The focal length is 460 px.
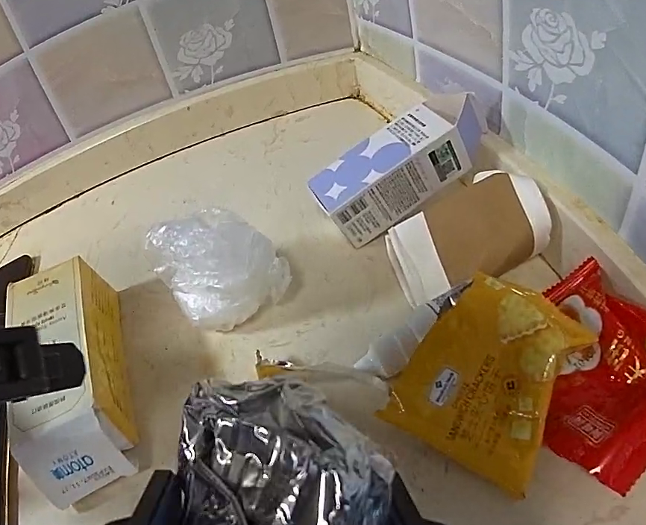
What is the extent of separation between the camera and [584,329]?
0.163m

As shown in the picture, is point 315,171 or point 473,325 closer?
point 473,325

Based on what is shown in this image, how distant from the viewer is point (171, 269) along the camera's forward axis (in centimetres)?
20.1

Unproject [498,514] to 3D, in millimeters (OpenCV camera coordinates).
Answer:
(72, 94, 148)

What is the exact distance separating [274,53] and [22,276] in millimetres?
279

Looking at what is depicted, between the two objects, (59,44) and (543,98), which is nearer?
(543,98)

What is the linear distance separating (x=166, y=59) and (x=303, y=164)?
0.151 metres

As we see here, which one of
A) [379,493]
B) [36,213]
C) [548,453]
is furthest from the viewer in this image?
[36,213]

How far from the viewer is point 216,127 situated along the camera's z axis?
387 millimetres

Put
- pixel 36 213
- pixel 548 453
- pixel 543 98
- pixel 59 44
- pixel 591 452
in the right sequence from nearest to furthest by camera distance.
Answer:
pixel 591 452 < pixel 548 453 < pixel 543 98 < pixel 59 44 < pixel 36 213

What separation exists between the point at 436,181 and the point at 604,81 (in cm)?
11.3

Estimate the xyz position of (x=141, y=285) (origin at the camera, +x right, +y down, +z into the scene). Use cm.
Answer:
(-11.3, 1.2, 27.0)

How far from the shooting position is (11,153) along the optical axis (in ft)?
1.090

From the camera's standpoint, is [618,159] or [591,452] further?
[618,159]

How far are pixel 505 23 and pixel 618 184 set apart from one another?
0.332 feet

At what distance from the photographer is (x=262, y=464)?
85 mm

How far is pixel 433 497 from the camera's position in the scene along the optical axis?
15.8 centimetres

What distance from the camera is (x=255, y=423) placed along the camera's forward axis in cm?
9.2

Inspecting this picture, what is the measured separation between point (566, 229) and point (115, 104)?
348 millimetres

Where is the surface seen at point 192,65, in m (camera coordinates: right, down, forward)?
(-0.105, -0.173, 0.354)

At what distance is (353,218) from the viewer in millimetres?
246

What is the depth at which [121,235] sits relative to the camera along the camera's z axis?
31.4 centimetres

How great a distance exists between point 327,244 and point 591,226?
148mm
